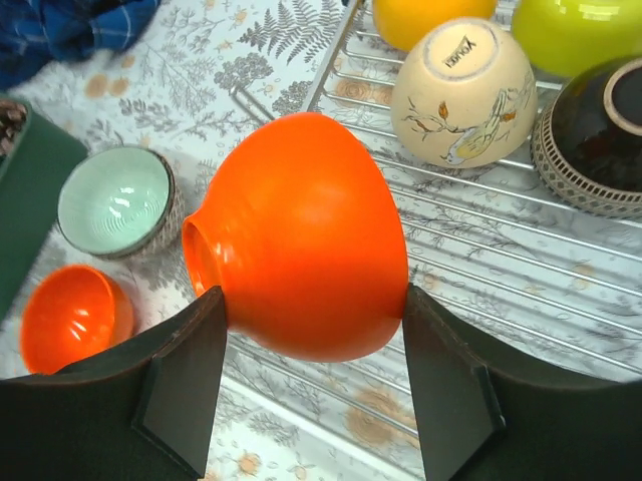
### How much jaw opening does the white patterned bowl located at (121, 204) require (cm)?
Around 11.9 cm across.

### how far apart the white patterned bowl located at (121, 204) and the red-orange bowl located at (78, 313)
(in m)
It's about 0.120 m.

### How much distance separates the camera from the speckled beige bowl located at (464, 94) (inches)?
The speckled beige bowl located at (464, 94) sits about 10.3 in away.

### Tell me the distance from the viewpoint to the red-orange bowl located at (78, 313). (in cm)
The camera is 40.0 cm from the red-orange bowl located at (78, 313).

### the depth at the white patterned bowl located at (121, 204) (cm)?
Roughly 40.0 cm from the viewpoint.

